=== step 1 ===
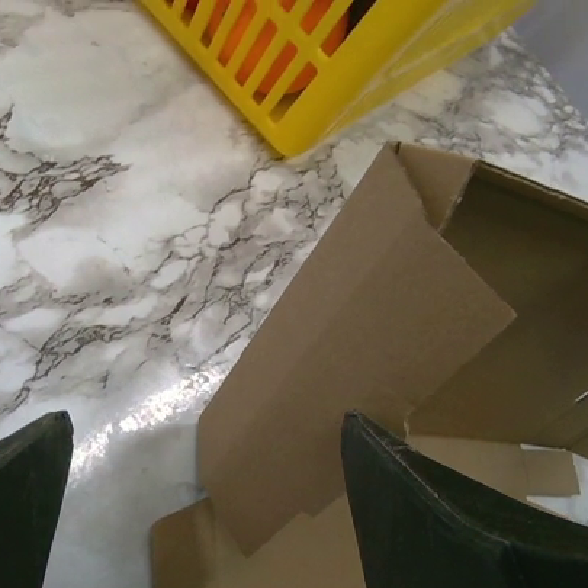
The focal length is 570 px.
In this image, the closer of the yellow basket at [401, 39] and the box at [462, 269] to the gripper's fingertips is the box.
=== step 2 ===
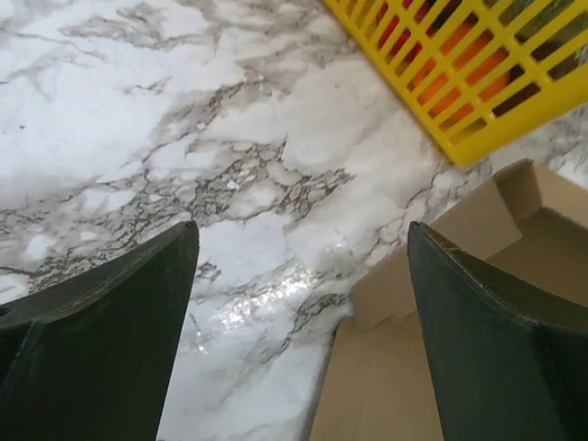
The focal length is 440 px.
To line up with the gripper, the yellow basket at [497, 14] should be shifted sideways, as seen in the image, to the left.
